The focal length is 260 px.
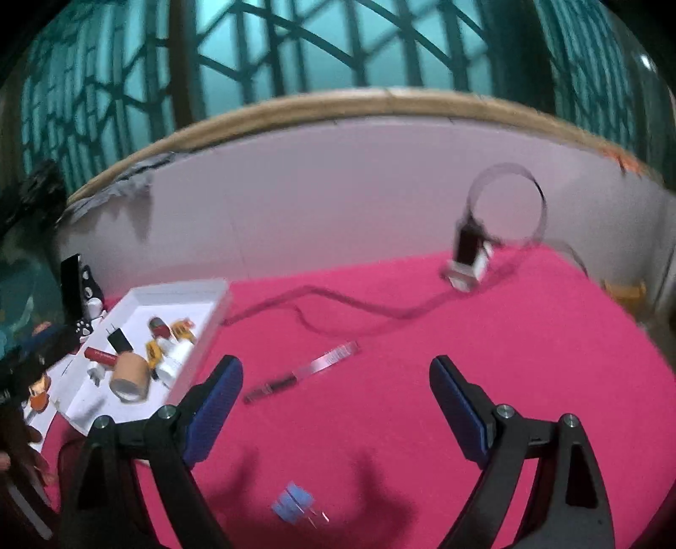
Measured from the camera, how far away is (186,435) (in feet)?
0.20

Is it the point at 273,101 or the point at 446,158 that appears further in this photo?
the point at 446,158

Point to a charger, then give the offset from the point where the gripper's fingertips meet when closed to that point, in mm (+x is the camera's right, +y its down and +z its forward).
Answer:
(467,257), offset (195, -77, 223)

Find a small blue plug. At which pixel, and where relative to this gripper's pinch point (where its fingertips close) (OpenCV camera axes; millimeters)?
[293,504], offset (-35, 142, 24)

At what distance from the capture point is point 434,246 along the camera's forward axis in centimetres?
45.8

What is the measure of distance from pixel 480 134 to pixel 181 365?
568 millimetres

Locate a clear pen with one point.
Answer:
[302, 371]

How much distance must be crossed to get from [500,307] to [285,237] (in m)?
0.36

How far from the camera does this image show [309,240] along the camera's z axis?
17.32 inches

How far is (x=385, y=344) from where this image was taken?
30.4 centimetres

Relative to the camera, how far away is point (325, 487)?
17.0cm

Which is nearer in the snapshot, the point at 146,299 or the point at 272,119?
the point at 272,119

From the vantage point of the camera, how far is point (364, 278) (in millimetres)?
429

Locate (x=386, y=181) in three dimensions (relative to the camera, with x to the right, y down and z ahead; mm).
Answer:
(82, -168, 394)

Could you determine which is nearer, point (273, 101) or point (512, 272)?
point (273, 101)

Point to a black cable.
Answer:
[356, 304]

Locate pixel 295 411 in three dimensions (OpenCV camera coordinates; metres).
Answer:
(-0.041, 0.128, 0.240)

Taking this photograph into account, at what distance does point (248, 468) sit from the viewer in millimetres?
187

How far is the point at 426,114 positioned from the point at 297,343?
435 millimetres

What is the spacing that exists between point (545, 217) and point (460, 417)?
1.938 ft

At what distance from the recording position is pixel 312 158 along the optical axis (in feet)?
1.21
